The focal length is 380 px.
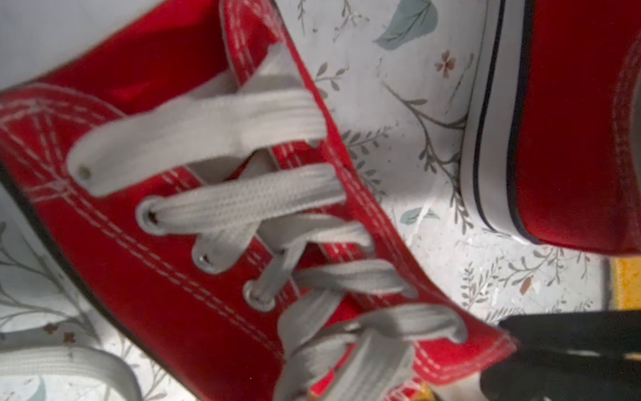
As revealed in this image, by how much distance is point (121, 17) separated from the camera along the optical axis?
4.19 inches

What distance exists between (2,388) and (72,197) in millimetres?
75

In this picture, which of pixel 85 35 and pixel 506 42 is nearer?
pixel 85 35

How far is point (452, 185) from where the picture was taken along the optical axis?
0.196 m

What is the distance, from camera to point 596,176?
154 millimetres

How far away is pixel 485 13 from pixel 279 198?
153 mm

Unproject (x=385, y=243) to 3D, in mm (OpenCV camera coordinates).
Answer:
(17, 12, 107)

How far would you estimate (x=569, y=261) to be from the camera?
25.7 cm

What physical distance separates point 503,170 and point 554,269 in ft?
0.367

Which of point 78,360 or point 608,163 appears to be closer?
point 78,360

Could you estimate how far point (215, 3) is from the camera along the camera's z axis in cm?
10.7

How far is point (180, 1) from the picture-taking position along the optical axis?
109mm

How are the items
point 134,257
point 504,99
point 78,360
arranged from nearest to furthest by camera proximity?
point 134,257 → point 78,360 → point 504,99

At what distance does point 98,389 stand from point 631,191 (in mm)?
199

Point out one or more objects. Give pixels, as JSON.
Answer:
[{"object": "laces", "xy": [203, 205]}, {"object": "tongue", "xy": [481, 348]}]

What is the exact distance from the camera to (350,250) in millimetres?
101

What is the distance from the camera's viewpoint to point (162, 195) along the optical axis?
8.6 centimetres

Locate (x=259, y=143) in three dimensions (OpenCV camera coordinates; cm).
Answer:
(-1.5, -1.2, 9.1)
